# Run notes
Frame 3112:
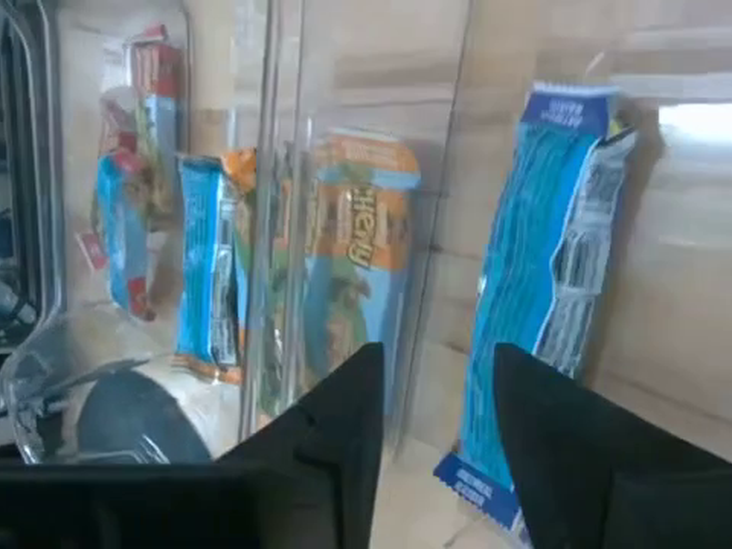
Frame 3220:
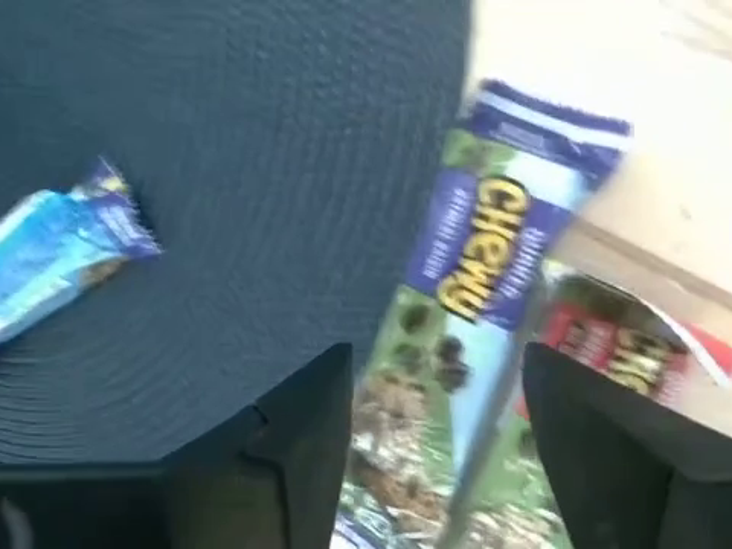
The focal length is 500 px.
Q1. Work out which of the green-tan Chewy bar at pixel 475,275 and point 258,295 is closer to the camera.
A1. the green-tan Chewy bar at pixel 475,275

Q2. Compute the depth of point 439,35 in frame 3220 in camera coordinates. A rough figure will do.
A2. roughly 13 cm

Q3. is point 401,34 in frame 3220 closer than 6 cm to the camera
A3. no

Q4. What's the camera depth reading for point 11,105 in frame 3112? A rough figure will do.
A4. roughly 53 cm

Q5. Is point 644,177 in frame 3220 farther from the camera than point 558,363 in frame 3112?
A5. no

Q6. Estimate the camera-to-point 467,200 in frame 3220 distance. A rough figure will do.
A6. roughly 12 cm

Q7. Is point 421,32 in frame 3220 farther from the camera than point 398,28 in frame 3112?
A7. no

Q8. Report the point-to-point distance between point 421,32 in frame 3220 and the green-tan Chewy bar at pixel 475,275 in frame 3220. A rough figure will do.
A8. roughly 6 cm

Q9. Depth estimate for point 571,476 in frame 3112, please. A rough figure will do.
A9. roughly 7 cm

